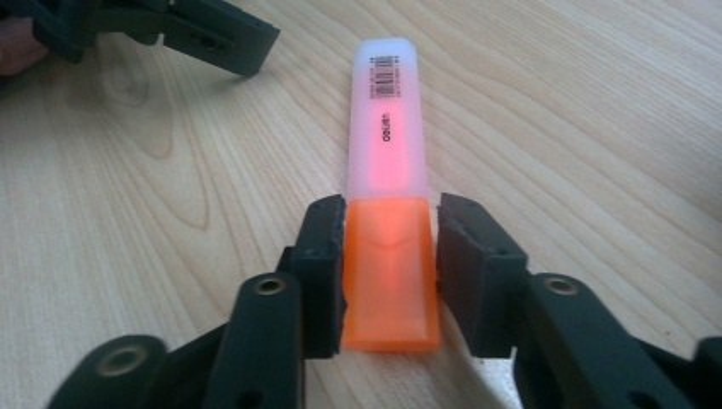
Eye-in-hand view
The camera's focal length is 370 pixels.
The distance from the camera to the spot at pixel (89, 184) is 13.8 cm.
Measured from the camera, the spot at pixel (714, 201) is 11.4 cm away.
Out of the spot at pixel (343, 210) and the spot at pixel (596, 169), the one further from the camera is the spot at pixel (596, 169).
The spot at pixel (203, 375) sits 6.3 cm from the camera.
The estimated depth of the spot at pixel (683, 89) from the camera is 14.0 cm.
The range from the camera to the spot at pixel (264, 282) is 6.9 cm.
The spot at pixel (683, 89) and the spot at pixel (203, 375) are 18.4 cm apart.
